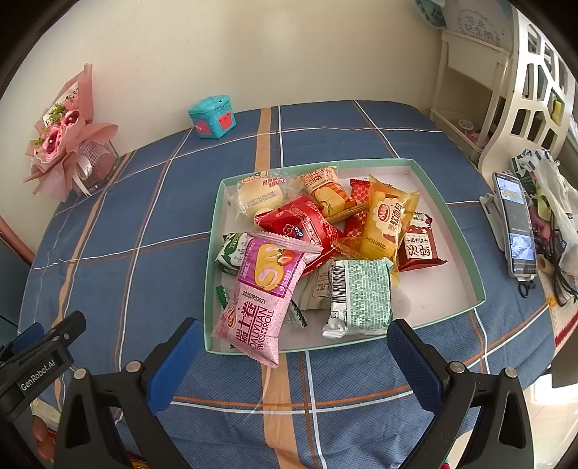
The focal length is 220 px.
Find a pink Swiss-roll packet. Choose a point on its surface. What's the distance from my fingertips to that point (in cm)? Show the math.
Where the fingertips would meet: pixel (294, 315), depth ≈ 12.9 cm
Pink Swiss-roll packet: pixel (260, 299), depth ≈ 15.9 cm
Forward = object depth - fingertip depth = 15.9 - 12.9 = 3.0 cm
Right of the fingertips ≈ -2.5 cm
Down from the fingertips ≈ -0.3 cm
Straight-line distance = sqrt(forward^2 + right^2 + down^2) = sqrt(3.0^2 + (-2.5)^2 + (-0.3)^2) = 3.9 cm
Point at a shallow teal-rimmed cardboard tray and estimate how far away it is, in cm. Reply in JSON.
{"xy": [466, 253], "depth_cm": 20.3}
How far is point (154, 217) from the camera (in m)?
0.32
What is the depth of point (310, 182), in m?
0.26
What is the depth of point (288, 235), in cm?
21.8
